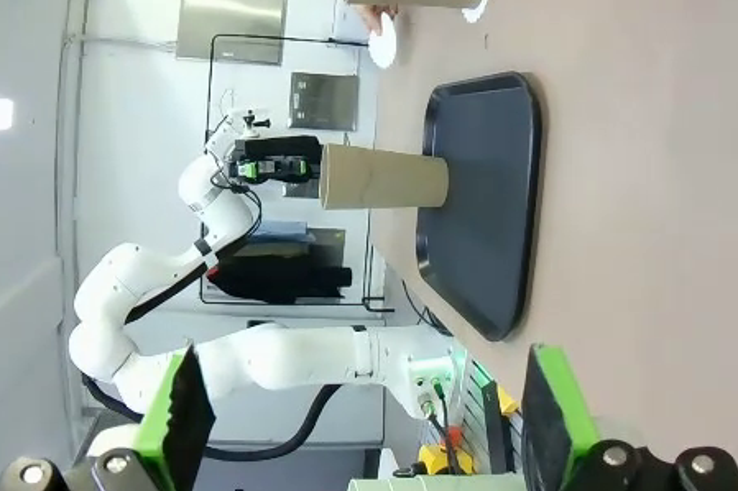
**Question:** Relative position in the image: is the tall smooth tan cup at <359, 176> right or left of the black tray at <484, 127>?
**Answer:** left

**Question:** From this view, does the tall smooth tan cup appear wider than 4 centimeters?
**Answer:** yes

